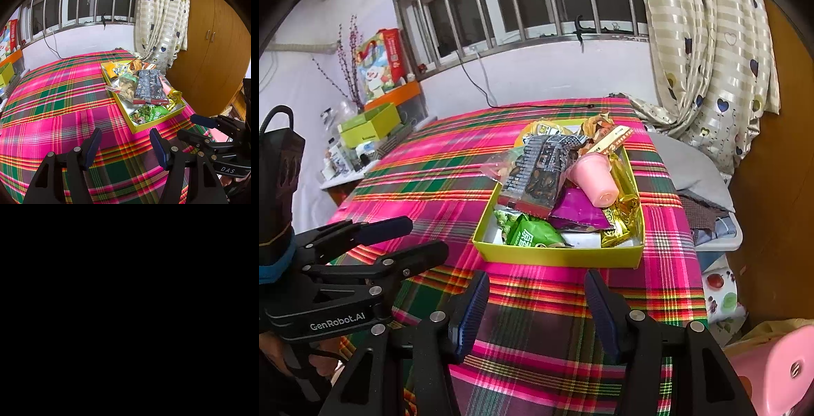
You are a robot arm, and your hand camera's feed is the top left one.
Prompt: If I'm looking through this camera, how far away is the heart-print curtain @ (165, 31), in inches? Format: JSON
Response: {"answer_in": 23.5}

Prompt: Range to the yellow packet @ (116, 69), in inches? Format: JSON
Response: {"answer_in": 10.1}

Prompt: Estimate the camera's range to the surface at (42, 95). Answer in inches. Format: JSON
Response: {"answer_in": 9.7}

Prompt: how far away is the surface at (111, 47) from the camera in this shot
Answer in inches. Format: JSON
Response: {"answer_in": 28.0}

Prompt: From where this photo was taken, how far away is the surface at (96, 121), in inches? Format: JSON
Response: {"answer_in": 8.0}

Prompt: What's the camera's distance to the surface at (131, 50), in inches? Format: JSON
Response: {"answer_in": 30.9}

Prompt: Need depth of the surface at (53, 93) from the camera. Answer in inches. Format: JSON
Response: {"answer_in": 10.0}

